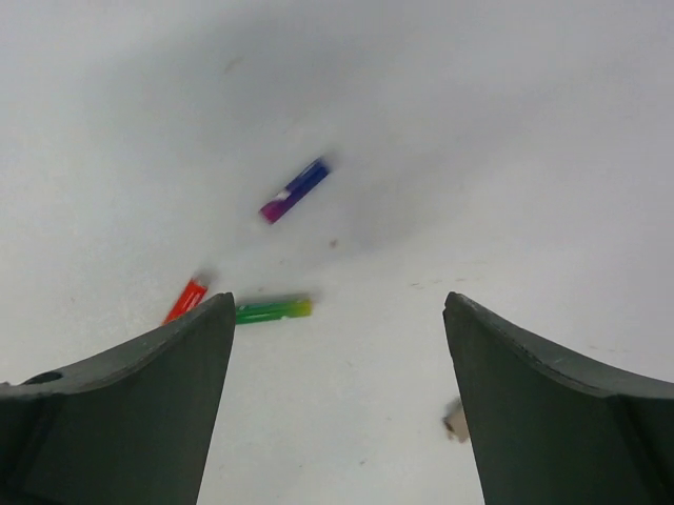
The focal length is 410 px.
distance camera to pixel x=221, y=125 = 20.6 cm
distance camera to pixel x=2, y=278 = 19.2 cm
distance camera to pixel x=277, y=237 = 22.3 cm
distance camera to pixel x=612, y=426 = 5.6 cm
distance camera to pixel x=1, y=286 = 19.3 cm
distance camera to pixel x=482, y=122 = 24.4 cm
